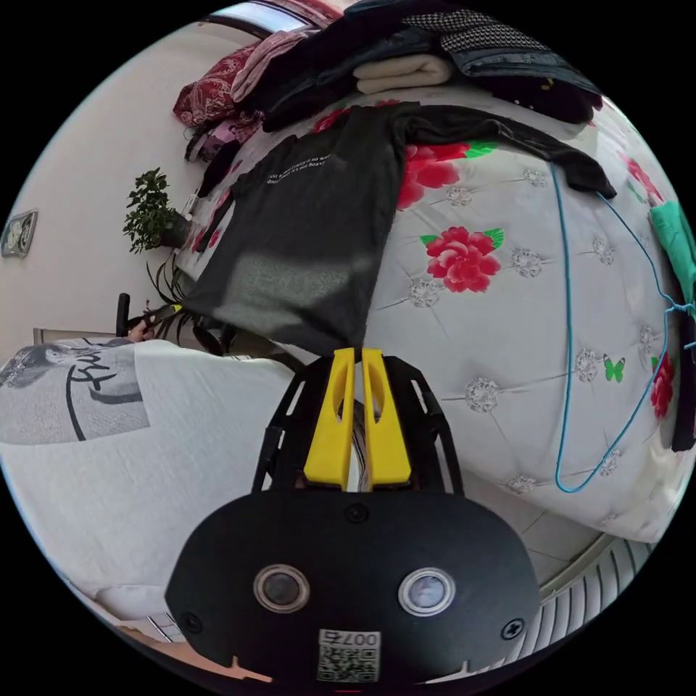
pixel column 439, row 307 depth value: 184mm
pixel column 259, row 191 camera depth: 380mm
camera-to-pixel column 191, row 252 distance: 668mm
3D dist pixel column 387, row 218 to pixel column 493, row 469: 299mm
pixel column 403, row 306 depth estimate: 203mm
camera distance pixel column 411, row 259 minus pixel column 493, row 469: 50mm
